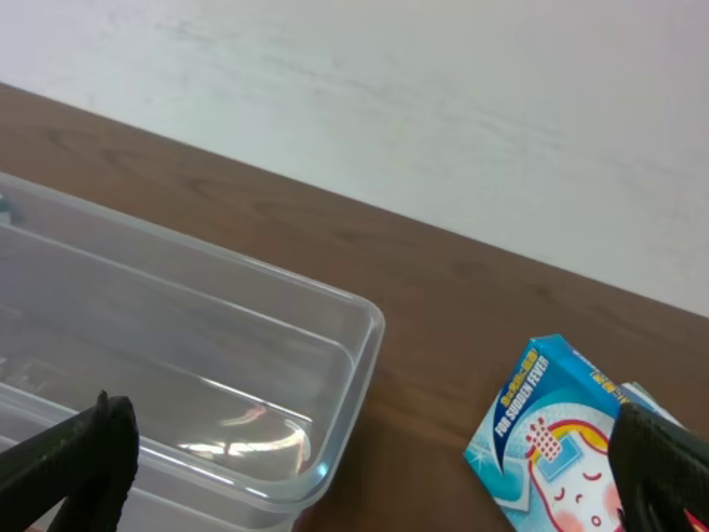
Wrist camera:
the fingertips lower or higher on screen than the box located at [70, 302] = lower
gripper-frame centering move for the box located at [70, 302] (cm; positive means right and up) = (-19.3, -7.6)
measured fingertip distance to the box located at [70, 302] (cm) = 28.1
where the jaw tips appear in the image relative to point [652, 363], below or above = below
